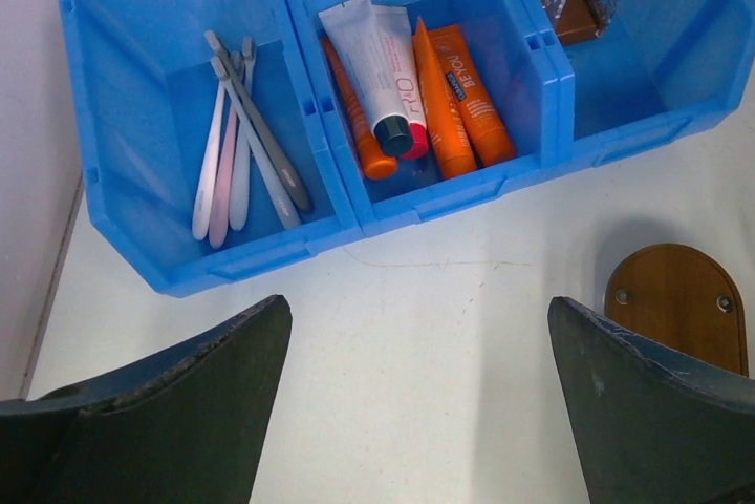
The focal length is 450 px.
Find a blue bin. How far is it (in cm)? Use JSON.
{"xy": [143, 78], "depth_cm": 38.4}
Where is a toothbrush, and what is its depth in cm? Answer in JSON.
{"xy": [284, 209], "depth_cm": 37.3}
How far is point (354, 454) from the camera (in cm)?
34.0
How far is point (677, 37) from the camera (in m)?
0.368
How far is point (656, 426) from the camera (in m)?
0.081
